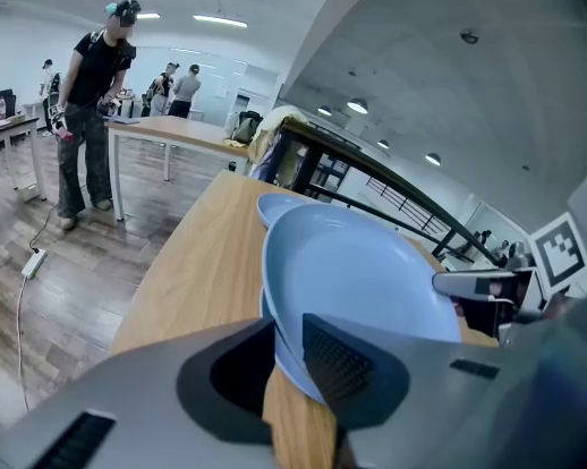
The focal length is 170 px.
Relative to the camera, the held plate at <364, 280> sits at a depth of 200 mm.
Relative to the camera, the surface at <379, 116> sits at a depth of 4912 mm.
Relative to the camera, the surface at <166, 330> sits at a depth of 144 mm.
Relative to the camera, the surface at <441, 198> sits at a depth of 4689 mm.
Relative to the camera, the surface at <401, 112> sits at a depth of 4078 mm.
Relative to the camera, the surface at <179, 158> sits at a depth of 2373 mm.
